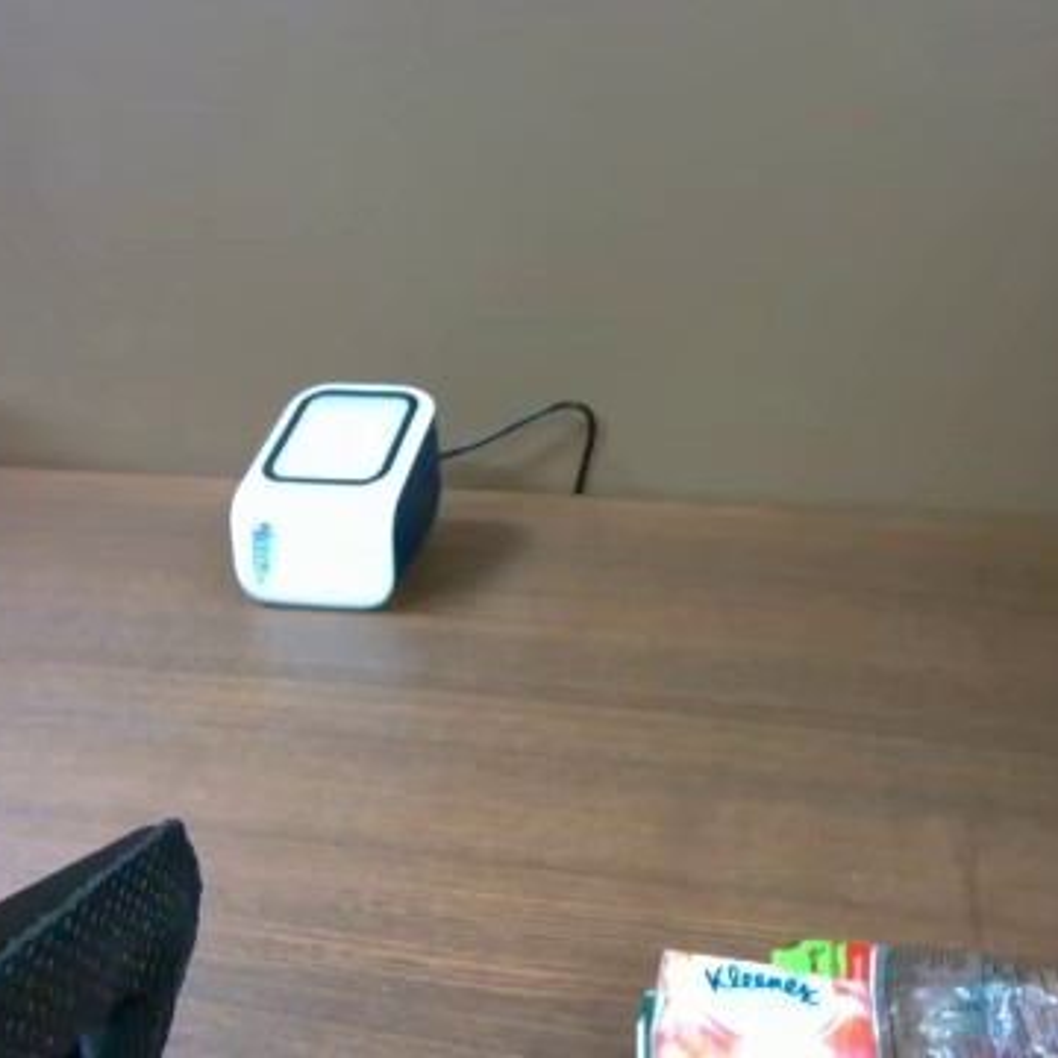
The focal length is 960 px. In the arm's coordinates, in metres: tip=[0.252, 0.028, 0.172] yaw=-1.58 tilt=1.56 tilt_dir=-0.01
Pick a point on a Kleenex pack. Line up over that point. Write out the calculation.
Kleenex pack: pixel (774, 994)
Spot straight below the gripper: below the image
Error right in the image ≈ 0.030 m
Error up in the image ≈ 0.094 m
Image right, in the arm's axes = (cos(yaw), sin(yaw)) = (cos(-1.58), sin(-1.58)) = (-0.009, -1.000)
Image up, in the arm's axes = (-sin(yaw), cos(yaw)) = (1.000, -0.009)
Move = error right · image right + error up · image up = 0.030 · (-0.009, -1.000) + 0.094 · (1.000, -0.009) = (0.094, -0.031) m
Goal = tip + move = (0.252, 0.028) + (0.094, -0.031) = (0.346, -0.003) m
Length of the move = √(0.094² + (-0.031)²) = 0.099 m
Lined up already (within 0.02 m)? 0.099 ≥ 0.02, so no
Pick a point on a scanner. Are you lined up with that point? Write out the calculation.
Scanner: pixel (336, 492)
Spot straight below the gripper: below the image
Error right in the image ≈ -0.171 m
Error up in the image ≈ 0.386 m
Image right, in the arm's axes = (cos(yaw), sin(yaw)) = (cos(-1.58), sin(-1.58)) = (-0.009, -1.000)
Image up, in the arm's axes = (-sin(yaw), cos(yaw)) = (1.000, -0.009)
Move = error right · image right + error up · image up = -0.171 · (-0.009, -1.000) + 0.386 · (1.000, -0.009) = (0.388, 0.168) m
Goal = tip + move = (0.252, 0.028) + (0.388, 0.168) = (0.640, 0.196) m
Length of the move = √(0.388² + 0.168²) = 0.423 m
Lined up (within 0.02 m)? 0.423 ≥ 0.02, so no
